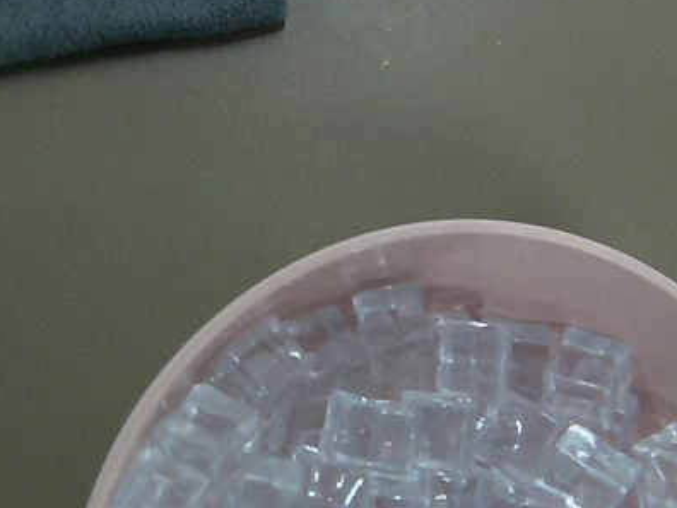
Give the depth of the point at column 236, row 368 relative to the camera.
~22.5 centimetres
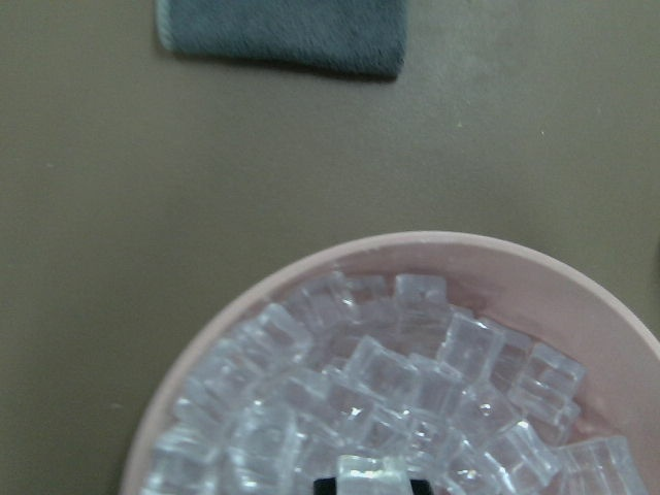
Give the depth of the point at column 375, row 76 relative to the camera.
~25.4 centimetres
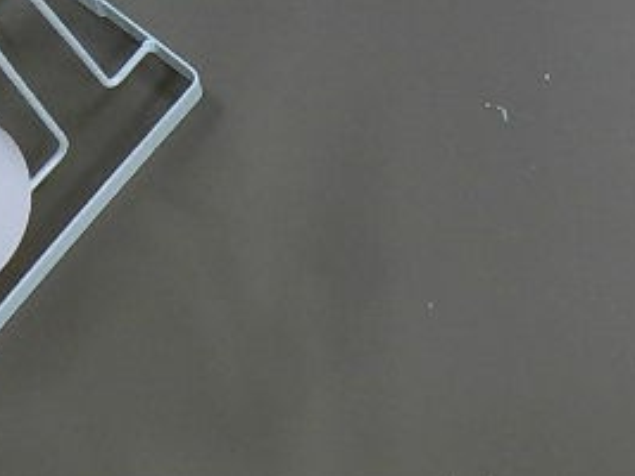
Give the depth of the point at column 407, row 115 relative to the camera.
~48.1 centimetres
